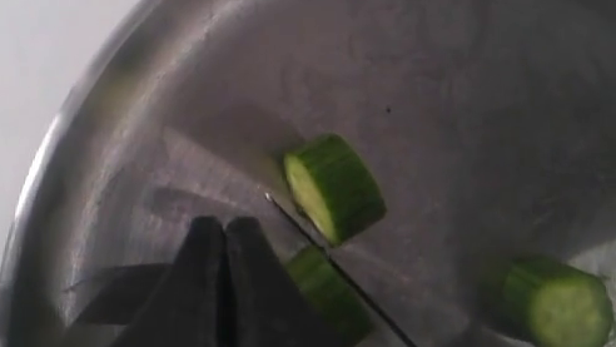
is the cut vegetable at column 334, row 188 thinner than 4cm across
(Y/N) Y
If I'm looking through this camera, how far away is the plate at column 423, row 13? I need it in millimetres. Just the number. 195
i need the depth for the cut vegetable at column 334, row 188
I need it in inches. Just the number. 6
